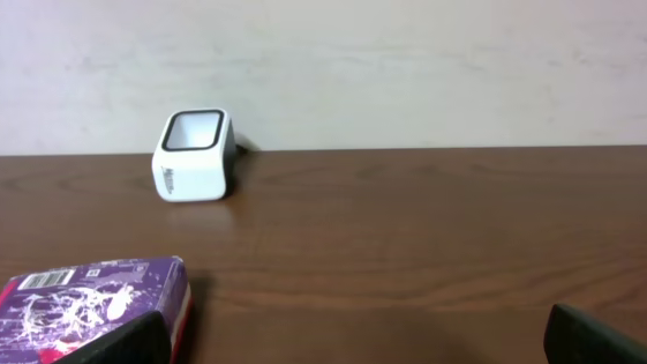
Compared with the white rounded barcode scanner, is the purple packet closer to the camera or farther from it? closer
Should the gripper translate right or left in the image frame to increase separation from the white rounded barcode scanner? right
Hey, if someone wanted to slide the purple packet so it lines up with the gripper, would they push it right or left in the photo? right
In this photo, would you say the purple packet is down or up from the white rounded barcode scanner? down
